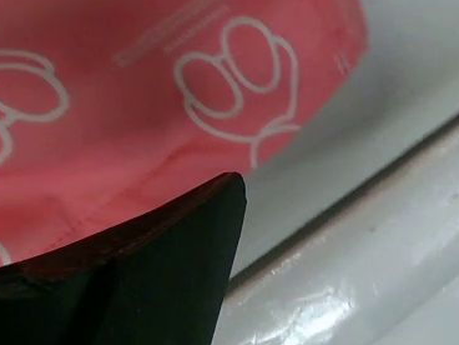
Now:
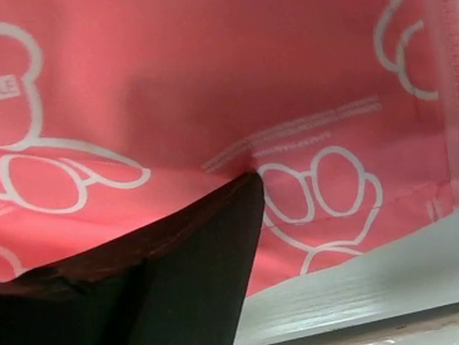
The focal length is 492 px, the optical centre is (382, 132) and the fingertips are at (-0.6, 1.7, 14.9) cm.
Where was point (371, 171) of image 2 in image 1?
[277, 33]
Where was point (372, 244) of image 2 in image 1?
[305, 113]
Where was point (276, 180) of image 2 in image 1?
[194, 73]
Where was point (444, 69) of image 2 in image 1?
out of view
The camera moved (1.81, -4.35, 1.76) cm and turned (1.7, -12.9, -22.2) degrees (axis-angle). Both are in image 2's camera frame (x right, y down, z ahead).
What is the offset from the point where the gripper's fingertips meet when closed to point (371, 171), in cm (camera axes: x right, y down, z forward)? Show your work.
Match in image 1: (277, 33)
Lens distortion: small
Corrected for the turn = (277, 33) rotated by (-1.7, 12.9, 22.2) degrees = (428, 38)
Shift in y = 38 - 171 = -133 px
Pixels from centre = 38 - 132 = -94 px
Depth = (focal length · move down - pixels from centre · move ahead) / shift = (492 · (-4.35) - (-94) · 1.76) / (-133) = (-2140.2 - (-165.44)) / (-133) = -1974.76 / (-133) = 14.8 cm
Right of the camera = (x - centre x) · depth / focal length = (371 - 382) · 14.8 / 492 = -0.3 cm
Down from the camera = (y - centre y) · depth / focal length = (171 - 132) · 14.8 / 492 = 1.2 cm
From the fingertips = (right, down, depth) - fingertips = (-0.3, 1.2, 14.8) - (-0.6, 1.7, 14.9) = (0.3, -0.5, -0.1) cm
Between the fingers? yes
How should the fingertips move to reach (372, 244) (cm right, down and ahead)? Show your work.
Match in image 1: (305, 113)
Lens distortion: small
Corrected for the turn = (305, 113) rotated by (-1.7, 12.9, 22.2) degrees = (424, 121)
Shift in y = 121 - 244 = -123 px
Pixels from centre = 121 - 132 = -11 px
Depth = (focal length · move down - pixels from centre · move ahead) / shift = (492 · (-4.35) - (-11) · 1.76) / (-123) = (-2140.2 - (-19.36)) / (-123) = -2120.84 / (-123) = 17.2 cm
Right of the camera = (x - centre x) · depth / focal length = (372 - 382) · 17.2 / 492 = -0.3 cm
Down from the camera = (y - centre y) · depth / focal length = (244 - 132) · 17.2 / 492 = 3.9 cm
From the fingertips = (right, down, depth) - fingertips = (-0.3, 3.9, 17.2) - (-0.6, 1.7, 14.9) = (0.3, 2.2, 2.3) cm
Between the fingers? no
